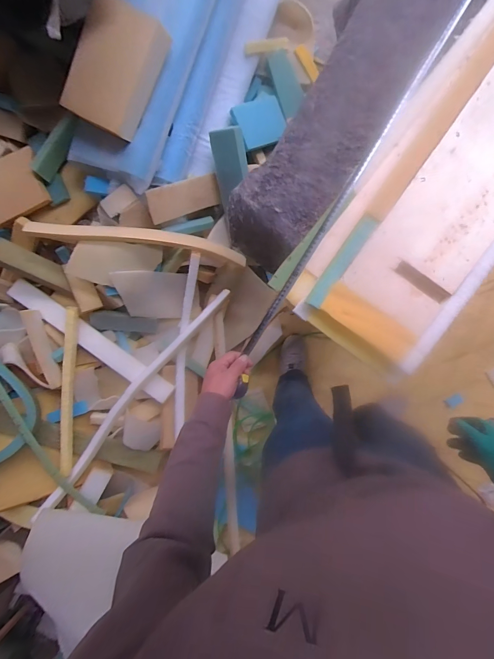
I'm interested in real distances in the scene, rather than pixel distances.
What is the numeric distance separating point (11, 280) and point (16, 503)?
95.8 centimetres

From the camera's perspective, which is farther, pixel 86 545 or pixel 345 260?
pixel 86 545

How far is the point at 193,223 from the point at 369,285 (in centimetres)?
84.2

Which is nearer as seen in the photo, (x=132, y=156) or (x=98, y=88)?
(x=98, y=88)

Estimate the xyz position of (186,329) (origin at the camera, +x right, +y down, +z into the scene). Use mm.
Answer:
(-251, 1, 1368)

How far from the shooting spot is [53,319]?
4.594ft

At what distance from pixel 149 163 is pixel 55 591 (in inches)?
68.13

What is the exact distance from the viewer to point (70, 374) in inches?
54.62

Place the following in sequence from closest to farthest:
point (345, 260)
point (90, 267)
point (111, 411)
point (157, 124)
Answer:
point (345, 260) < point (157, 124) < point (90, 267) < point (111, 411)

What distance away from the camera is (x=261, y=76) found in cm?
124.3

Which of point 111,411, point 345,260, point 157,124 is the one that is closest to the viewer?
point 345,260

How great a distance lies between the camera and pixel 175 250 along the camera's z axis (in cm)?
129.3

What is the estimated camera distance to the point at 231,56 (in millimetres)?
1139

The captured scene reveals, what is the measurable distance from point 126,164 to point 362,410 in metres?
1.170

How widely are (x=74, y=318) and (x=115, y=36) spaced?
961 mm

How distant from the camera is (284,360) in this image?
1.420 m

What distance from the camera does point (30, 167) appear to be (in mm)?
1211

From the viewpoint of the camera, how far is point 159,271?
4.325ft

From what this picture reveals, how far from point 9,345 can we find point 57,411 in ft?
1.161

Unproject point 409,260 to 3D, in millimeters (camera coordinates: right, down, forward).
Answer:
(320, -135, 645)

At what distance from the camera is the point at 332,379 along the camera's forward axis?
139.5 cm

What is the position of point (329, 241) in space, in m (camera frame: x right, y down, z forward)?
(0.185, -0.196, 0.729)

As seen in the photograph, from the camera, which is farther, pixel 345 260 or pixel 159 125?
pixel 159 125
